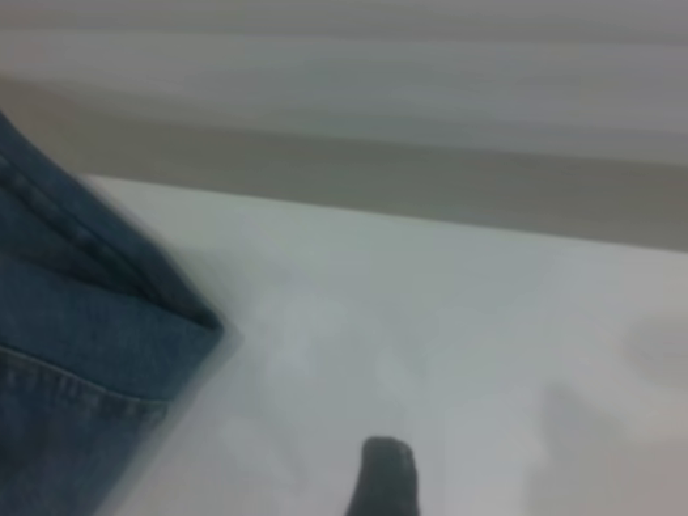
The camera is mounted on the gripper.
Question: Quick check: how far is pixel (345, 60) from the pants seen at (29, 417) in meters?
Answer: Close to 0.264 m.

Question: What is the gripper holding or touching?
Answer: Nothing that can be seen; the dark tip at the bottom edge has only the bare white surface around it.

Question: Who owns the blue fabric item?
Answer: The photo can't tell.

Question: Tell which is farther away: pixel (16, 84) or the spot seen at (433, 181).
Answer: The farther one is pixel (16, 84).

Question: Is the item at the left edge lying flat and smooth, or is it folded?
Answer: It looks folded, with layers overlapping near its corner.

